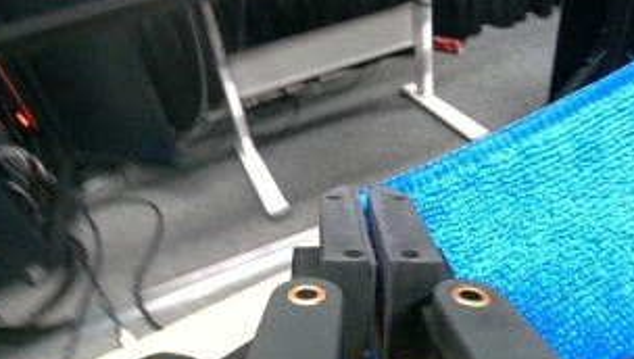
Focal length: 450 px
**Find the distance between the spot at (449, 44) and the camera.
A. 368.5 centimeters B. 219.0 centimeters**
B

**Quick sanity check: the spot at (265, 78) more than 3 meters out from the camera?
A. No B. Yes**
A

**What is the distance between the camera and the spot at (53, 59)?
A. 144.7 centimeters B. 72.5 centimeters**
A

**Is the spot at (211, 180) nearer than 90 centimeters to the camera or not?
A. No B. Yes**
A

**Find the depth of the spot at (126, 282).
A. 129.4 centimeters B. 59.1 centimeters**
A

